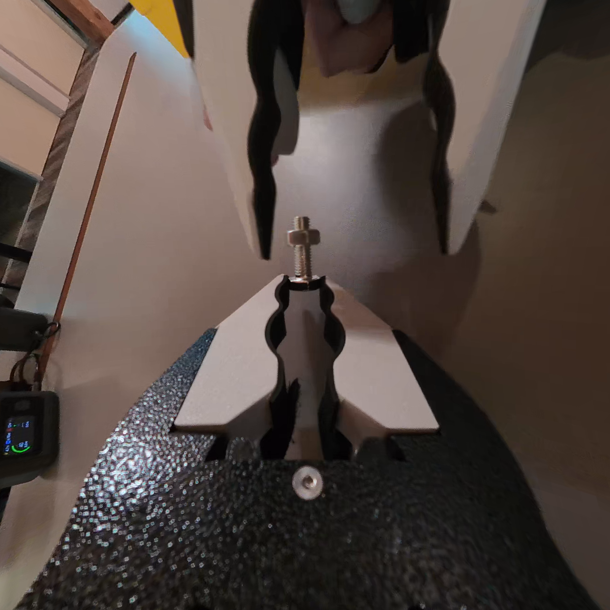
Prompt: quick check: the point at [427, 286] or the point at [228, 16] closer to cam?
Response: the point at [228, 16]

Prompt: Please compute the straight-line distance between the point at [416, 359] and the point at [376, 233]. (in inches)
Response: 3.5 inches

Prompt: Which one is more in the foreground, the point at [234, 6] or the point at [376, 233]?
Response: the point at [234, 6]

Prompt: Range to the point at [570, 559]? (in inches)
Response: 3.4 inches

Prompt: Judging from the image, how far is the point at [570, 559] from the point at [427, 286]? (in inches)
Response: 4.2 inches

Prompt: how far is the point at [228, 16] from the point at [234, 6] in real life
(in inches)
Response: 0.1 inches

Prompt: From this vantage point, how far off is the point at [416, 359]? (in inches)
Response: 3.3 inches

